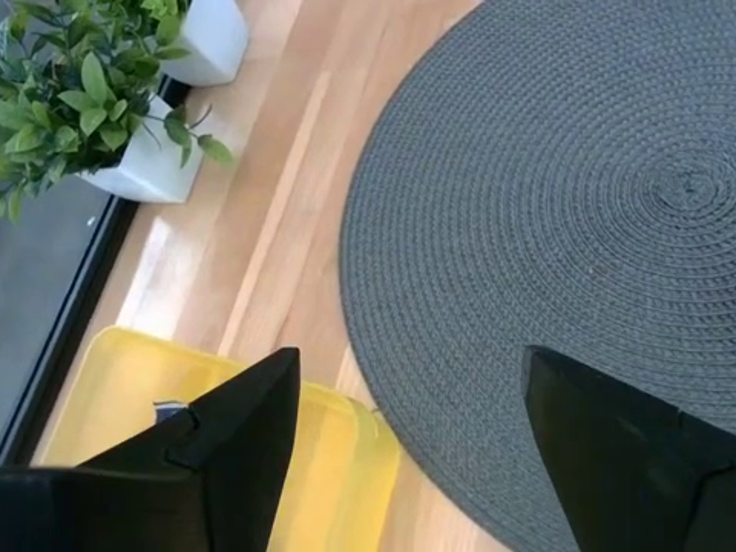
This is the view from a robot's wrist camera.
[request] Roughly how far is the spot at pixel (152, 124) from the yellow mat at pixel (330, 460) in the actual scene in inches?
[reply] Roughly 10.2 inches in a straight line.
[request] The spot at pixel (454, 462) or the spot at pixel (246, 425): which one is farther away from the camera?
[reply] The spot at pixel (454, 462).
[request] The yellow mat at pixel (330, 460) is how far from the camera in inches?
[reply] Depth: 10.4 inches.
